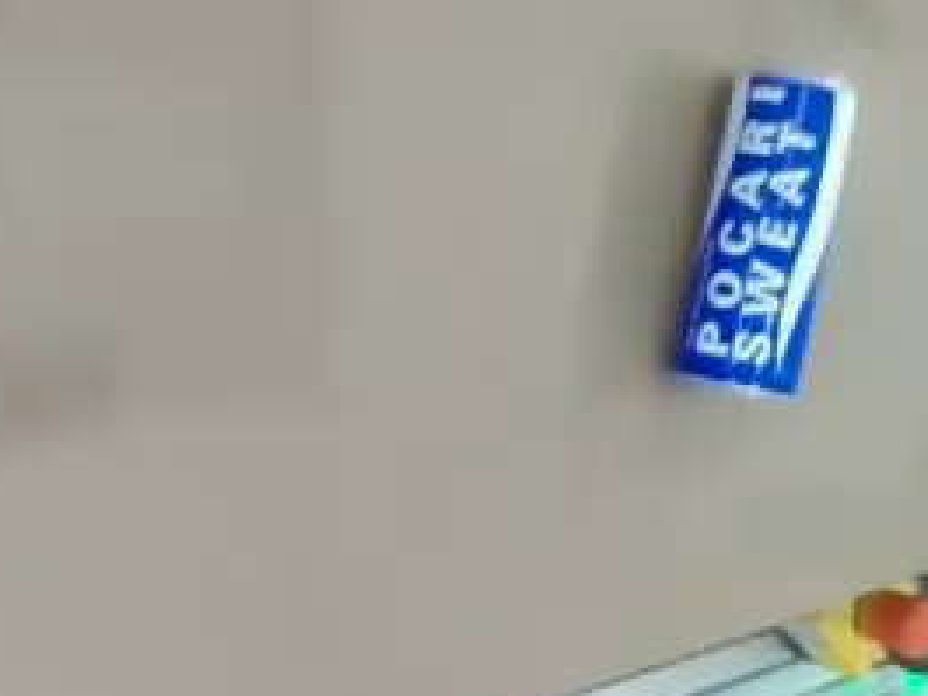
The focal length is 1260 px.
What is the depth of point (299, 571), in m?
0.440
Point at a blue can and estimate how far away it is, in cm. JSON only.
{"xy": [765, 232], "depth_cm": 49.9}
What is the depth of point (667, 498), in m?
0.555
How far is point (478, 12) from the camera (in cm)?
43.5
